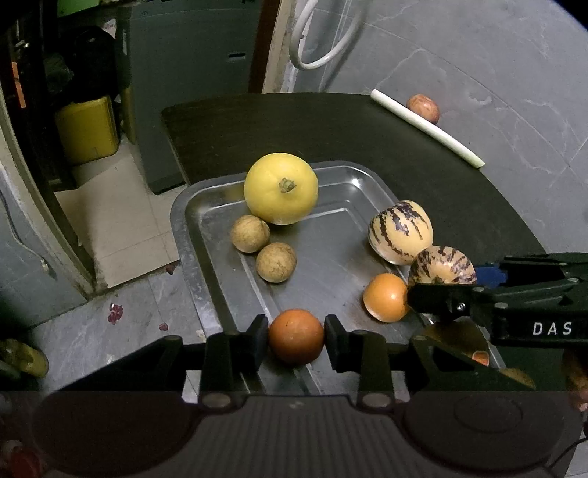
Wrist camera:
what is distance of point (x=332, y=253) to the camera 8.7 inches
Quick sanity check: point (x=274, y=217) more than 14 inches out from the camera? nope
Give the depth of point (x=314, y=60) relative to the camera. 23.5 inches
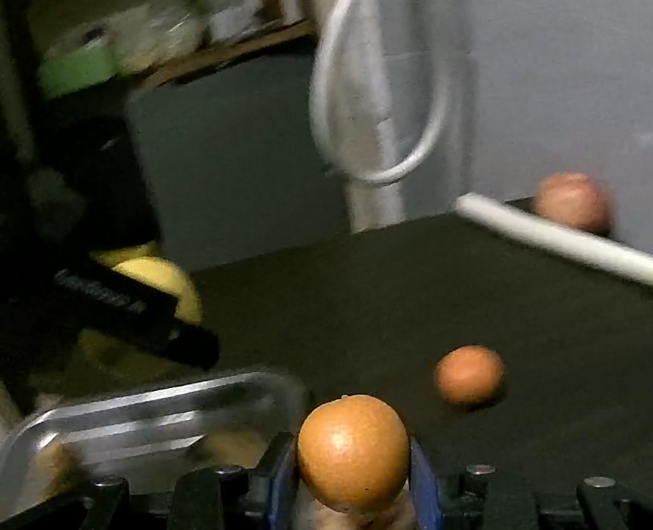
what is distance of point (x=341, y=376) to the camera 13.5 inches
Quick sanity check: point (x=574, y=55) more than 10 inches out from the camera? yep
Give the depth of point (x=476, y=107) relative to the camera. 26.6 inches
